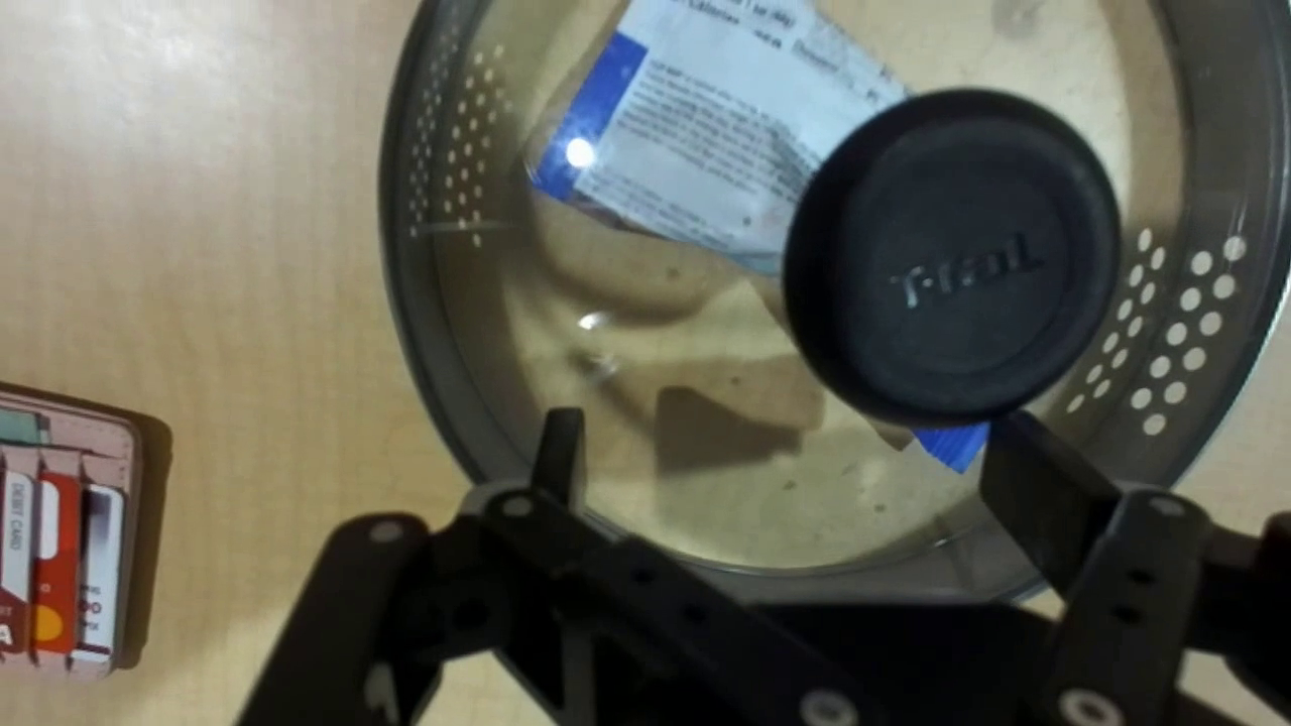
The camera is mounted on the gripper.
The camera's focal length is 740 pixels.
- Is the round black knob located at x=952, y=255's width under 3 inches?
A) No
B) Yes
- B
